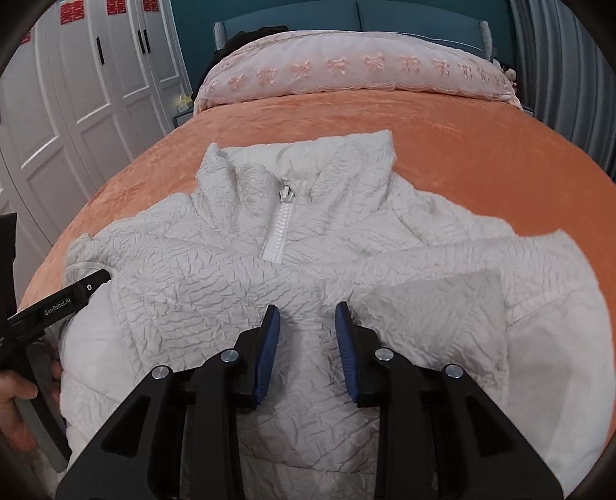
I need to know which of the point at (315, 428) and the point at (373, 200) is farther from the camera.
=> The point at (373, 200).
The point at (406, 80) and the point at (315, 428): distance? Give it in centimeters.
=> 106.1 centimeters.
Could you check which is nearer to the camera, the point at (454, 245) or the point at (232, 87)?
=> The point at (454, 245).
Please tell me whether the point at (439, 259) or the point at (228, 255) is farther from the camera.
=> The point at (228, 255).
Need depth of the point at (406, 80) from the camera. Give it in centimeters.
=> 70.7 centimeters.
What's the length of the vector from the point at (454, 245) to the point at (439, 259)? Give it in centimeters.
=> 1.9 centimeters.
